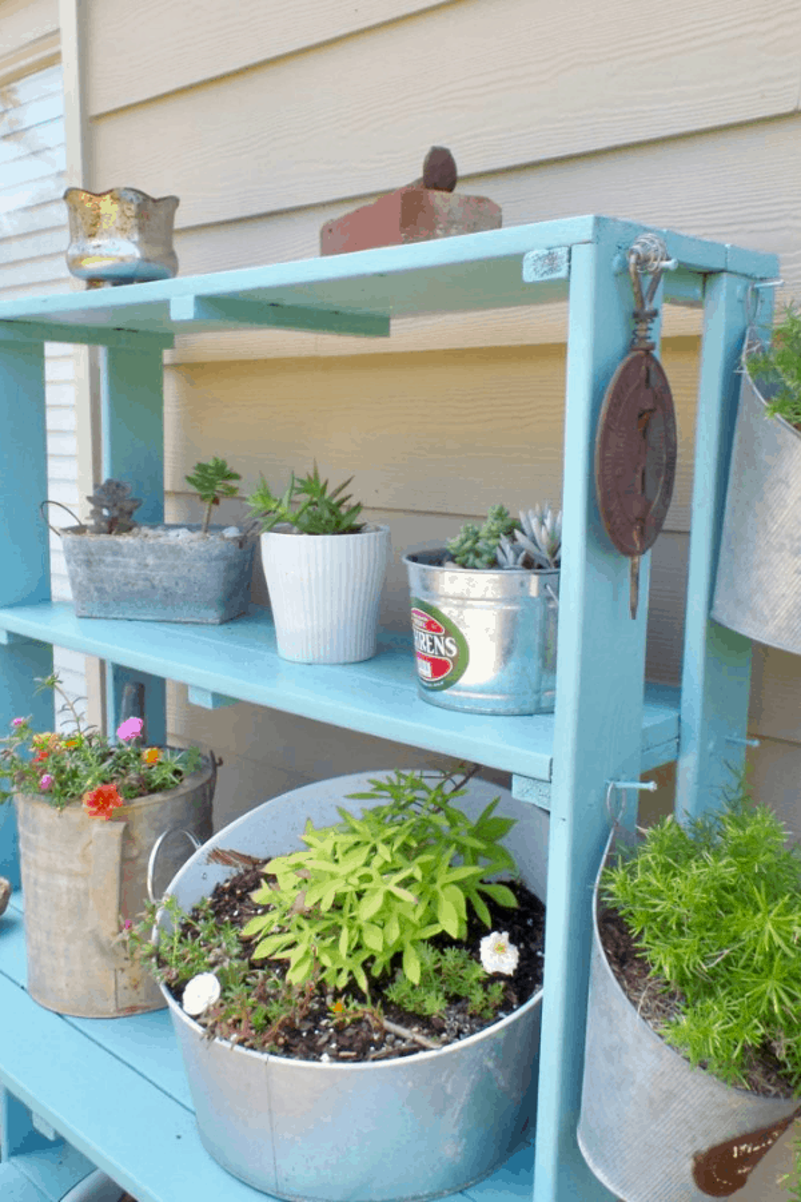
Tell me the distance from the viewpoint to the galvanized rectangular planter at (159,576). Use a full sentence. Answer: Seen from the camera, the galvanized rectangular planter at (159,576) lies at a depth of 183 centimeters.
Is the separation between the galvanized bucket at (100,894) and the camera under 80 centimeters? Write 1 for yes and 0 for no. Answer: 0
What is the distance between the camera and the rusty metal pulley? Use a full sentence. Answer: Along the camera's viewing axis, the rusty metal pulley is 131 centimeters out.
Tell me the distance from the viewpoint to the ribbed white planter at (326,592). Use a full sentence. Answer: The ribbed white planter at (326,592) lies at roughly 160 centimeters from the camera.
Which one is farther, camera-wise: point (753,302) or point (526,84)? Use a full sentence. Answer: Seen from the camera, of point (753,302) and point (526,84) the further one is point (526,84).
